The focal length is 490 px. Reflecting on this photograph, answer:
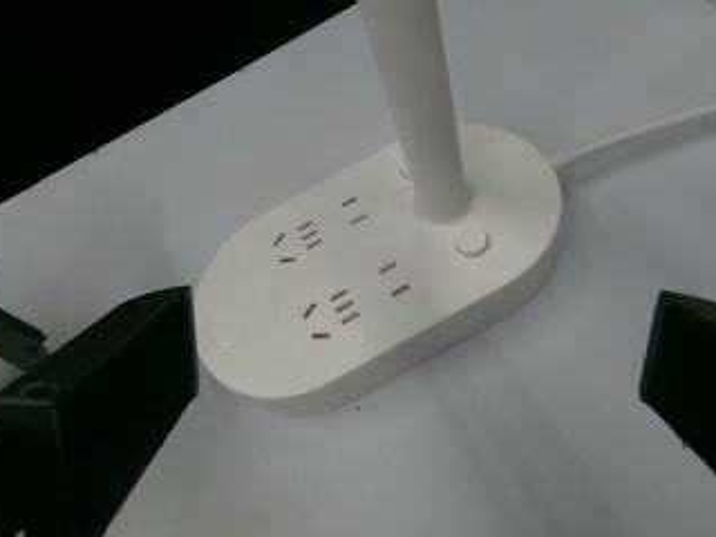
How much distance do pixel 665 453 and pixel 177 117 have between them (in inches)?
14.38

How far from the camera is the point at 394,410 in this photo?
0.212 m

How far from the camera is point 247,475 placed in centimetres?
21.7

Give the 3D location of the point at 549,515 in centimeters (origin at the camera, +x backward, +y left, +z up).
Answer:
(-17.5, -7.0, -9.0)

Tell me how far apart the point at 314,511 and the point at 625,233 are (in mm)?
184

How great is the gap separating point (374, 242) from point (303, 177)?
99 millimetres

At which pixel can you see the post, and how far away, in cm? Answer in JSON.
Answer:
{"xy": [415, 101], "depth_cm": 16.0}

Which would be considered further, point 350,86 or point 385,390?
point 350,86

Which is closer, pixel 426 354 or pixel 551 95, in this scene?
pixel 426 354

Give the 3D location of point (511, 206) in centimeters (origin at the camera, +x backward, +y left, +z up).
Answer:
(-21.1, -6.7, 2.7)

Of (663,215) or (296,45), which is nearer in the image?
(663,215)

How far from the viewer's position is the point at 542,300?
0.710 ft

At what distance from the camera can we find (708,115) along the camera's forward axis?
229mm

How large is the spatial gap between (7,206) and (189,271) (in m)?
0.195

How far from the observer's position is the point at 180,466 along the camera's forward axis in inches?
8.97

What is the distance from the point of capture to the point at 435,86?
0.158 m

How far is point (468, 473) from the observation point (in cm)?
19.0

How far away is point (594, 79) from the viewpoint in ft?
0.896
